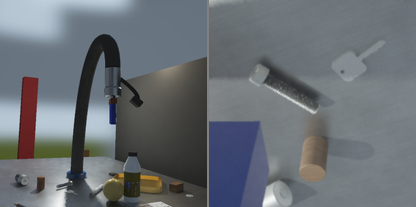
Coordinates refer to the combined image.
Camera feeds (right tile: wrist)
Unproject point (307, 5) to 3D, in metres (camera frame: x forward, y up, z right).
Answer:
(0.340, 0.084, -0.004)

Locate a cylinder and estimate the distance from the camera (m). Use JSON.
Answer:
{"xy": [314, 159], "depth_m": 0.413}

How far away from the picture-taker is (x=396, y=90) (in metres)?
0.39

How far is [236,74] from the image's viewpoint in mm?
396

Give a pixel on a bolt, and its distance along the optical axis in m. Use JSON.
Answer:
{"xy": [282, 87], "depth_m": 0.384}

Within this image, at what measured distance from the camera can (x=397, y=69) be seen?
373 mm

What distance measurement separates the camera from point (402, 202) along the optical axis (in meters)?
0.50

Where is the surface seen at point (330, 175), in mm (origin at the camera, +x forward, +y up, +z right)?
(480, -86, 21)

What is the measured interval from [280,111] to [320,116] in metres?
0.04

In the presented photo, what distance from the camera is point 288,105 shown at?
415 millimetres

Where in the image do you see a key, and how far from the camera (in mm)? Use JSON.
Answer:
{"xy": [353, 63], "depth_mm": 369}

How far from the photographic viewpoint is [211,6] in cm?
35.1

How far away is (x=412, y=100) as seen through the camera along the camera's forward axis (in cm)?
39.5

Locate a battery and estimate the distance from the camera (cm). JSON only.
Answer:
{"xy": [276, 198], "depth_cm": 46.9}

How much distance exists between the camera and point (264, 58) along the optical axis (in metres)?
0.38
